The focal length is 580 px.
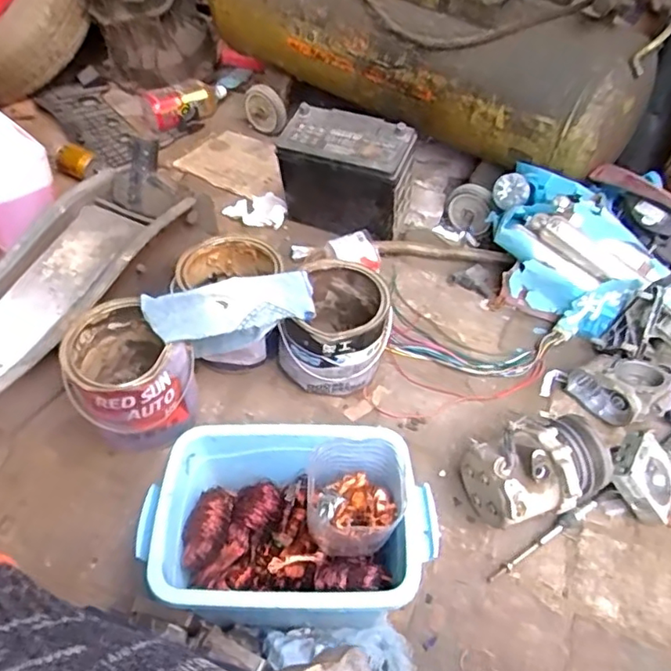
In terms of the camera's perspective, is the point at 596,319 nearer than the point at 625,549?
No

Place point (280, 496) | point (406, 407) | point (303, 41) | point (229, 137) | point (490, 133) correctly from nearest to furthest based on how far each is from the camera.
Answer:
point (280, 496), point (406, 407), point (490, 133), point (303, 41), point (229, 137)

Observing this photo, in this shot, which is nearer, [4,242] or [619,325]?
[619,325]

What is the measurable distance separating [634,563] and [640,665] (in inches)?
4.49

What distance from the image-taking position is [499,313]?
3.224 feet

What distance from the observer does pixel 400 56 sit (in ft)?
3.48

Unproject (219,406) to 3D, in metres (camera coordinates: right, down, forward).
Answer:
(-0.177, 0.108, 0.879)

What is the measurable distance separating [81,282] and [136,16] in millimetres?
891

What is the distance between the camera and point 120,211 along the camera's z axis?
100.5 cm

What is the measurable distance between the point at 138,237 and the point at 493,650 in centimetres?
76.7

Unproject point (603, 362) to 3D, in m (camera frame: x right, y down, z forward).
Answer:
(0.391, 0.040, 0.844)

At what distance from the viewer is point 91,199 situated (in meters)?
1.02

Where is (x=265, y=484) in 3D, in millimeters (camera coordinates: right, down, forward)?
(-84, 178, 691)

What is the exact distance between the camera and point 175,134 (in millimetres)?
1421

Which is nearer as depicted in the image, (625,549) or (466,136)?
(625,549)

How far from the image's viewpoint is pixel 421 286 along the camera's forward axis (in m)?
1.05

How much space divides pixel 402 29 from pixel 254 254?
1.677ft

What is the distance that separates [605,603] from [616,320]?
40.8 centimetres

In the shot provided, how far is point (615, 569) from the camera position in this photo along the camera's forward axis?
0.70 metres

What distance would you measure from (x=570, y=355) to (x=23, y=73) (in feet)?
4.81

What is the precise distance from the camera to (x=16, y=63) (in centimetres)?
144.8

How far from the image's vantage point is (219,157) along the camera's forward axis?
4.490ft

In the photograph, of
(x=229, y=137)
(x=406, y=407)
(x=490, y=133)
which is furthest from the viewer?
(x=229, y=137)
